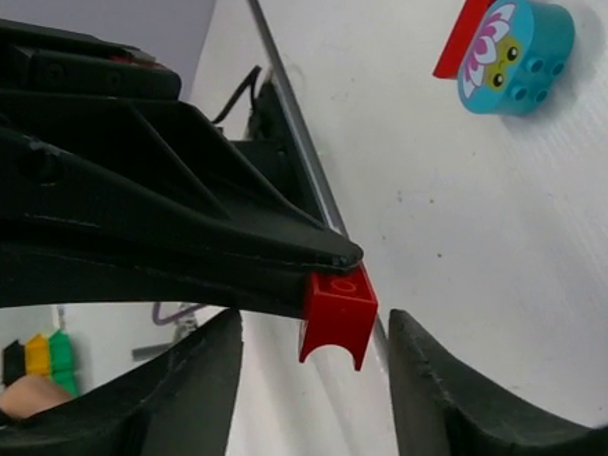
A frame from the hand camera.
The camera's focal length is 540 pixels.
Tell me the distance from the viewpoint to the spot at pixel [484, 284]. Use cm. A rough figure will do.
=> 34
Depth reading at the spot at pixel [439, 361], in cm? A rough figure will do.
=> 10
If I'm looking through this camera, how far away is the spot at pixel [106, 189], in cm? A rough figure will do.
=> 12
